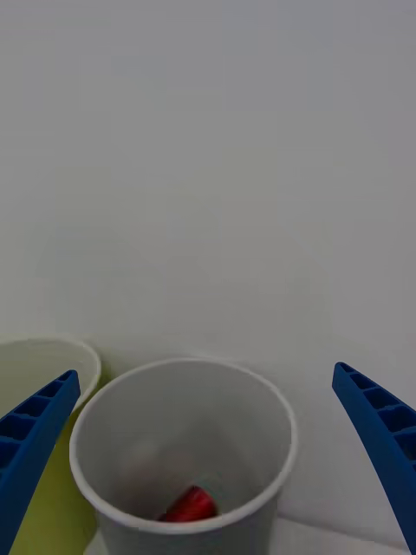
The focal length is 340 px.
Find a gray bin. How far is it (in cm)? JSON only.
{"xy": [184, 451], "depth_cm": 42.2}
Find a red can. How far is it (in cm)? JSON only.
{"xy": [187, 505], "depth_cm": 39.7}
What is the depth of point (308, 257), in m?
0.34
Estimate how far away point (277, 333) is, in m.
0.38
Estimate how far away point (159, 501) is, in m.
0.41
